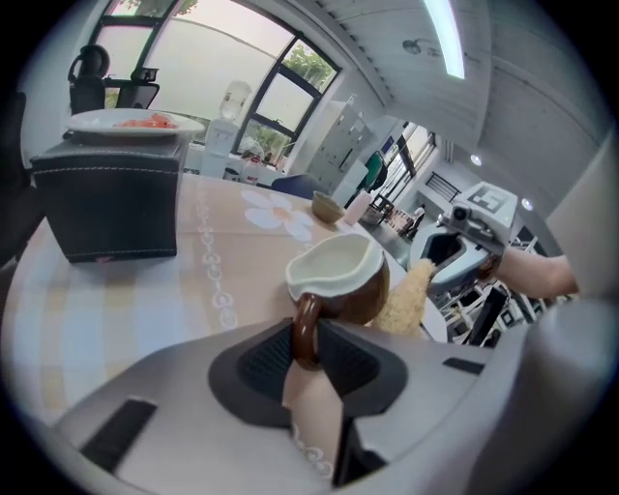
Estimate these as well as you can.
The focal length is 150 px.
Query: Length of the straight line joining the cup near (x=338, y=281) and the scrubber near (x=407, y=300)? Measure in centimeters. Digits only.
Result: 6.2
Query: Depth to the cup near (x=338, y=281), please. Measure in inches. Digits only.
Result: 4.6
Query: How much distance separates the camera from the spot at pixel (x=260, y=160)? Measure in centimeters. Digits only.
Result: 204.4
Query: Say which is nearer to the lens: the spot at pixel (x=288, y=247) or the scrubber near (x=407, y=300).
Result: scrubber near (x=407, y=300)
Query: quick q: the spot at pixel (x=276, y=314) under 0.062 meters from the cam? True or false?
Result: False.
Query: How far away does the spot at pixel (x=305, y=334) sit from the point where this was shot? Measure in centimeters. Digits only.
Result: 9.7
